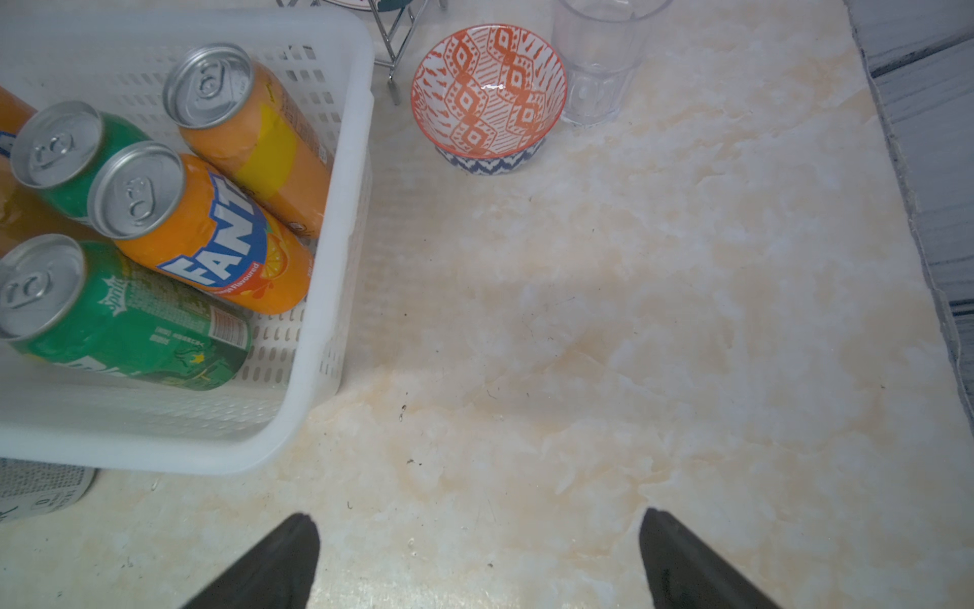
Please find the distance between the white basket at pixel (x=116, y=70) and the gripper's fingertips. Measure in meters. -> Approximately 0.396 meters.
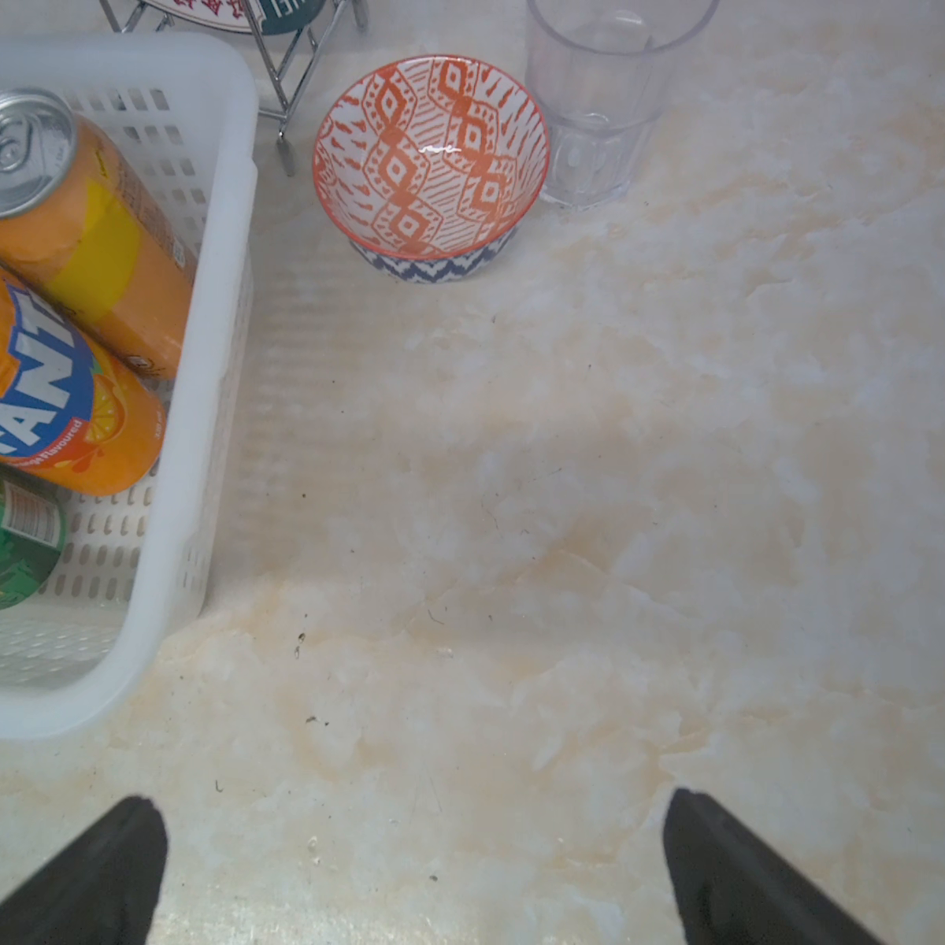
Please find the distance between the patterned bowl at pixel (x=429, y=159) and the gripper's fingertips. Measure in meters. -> Approximately 0.309 meters.
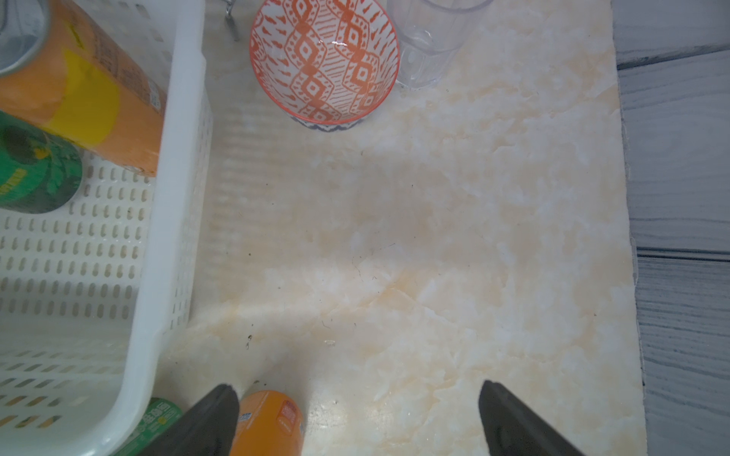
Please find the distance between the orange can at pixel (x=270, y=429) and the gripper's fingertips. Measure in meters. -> Approximately 0.123 meters.
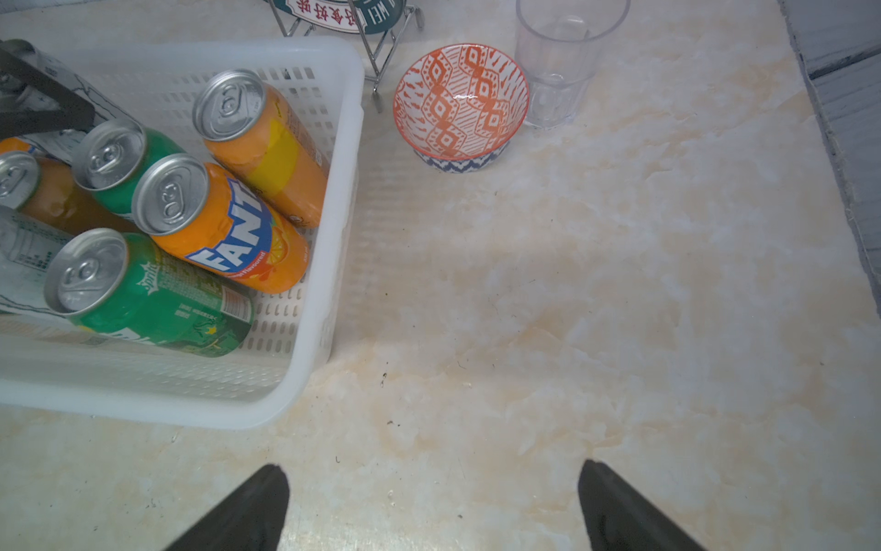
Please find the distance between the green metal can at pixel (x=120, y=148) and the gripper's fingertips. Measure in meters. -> Approximately 0.277 meters.
